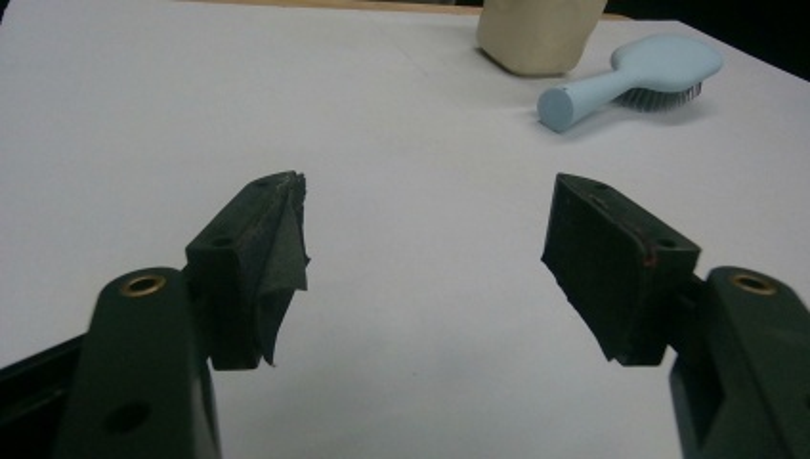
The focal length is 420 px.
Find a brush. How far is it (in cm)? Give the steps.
Position in the image: (661, 64)
Edges: (620, 49), (635, 108)
Size in the image = √((635 − 620)² + (108 − 49)²) = 61 px
Physical size ≈ 5.2 cm
Distance = focal length × physical size ÷ size in the image = 420 × 5.2 ÷ 61 = 35.8 cm
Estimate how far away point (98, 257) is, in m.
0.149
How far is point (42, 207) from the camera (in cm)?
16.0
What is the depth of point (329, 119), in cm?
25.2
